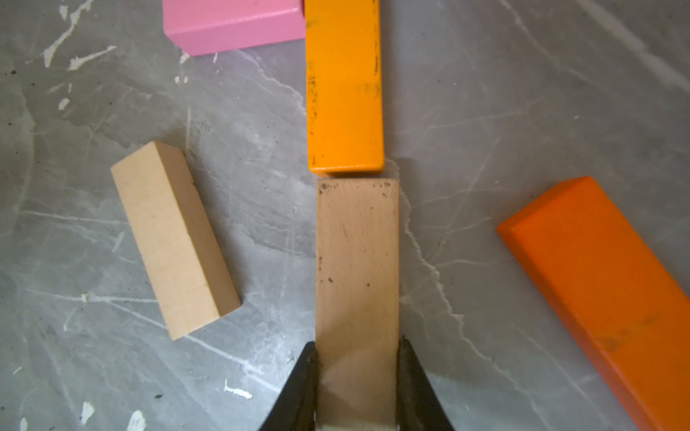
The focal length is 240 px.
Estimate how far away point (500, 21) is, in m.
0.09
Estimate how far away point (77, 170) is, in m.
0.13
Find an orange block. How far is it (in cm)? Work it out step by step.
Location: (343, 86)
Edges: (306, 88), (381, 86)
Size in pixels = √((381 - 306)² + (88 - 86)²) = 75 px
True size ≈ 2.9 cm
Distance from the camera = focal length · true size / size in pixels = 240 · 2.9 / 75 = 9.3 cm
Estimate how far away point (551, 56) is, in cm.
9.1
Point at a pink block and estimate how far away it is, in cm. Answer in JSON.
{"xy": [236, 25], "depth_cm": 9.9}
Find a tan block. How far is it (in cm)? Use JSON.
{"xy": [356, 262], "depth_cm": 8.3}
